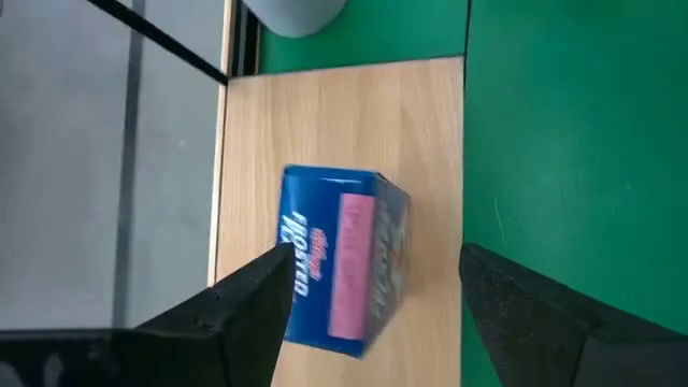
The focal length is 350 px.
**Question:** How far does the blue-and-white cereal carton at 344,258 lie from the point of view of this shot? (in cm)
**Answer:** 13.3 cm

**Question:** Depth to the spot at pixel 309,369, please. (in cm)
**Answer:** 26.0 cm

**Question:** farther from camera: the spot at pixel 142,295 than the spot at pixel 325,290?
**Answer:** Yep

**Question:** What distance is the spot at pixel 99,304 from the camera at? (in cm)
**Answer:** 144.5 cm

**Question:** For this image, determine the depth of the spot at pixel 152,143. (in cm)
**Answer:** 142.4 cm

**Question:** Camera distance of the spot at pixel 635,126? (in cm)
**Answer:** 24.9 cm

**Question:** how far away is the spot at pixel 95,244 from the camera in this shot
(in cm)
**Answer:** 147.5 cm

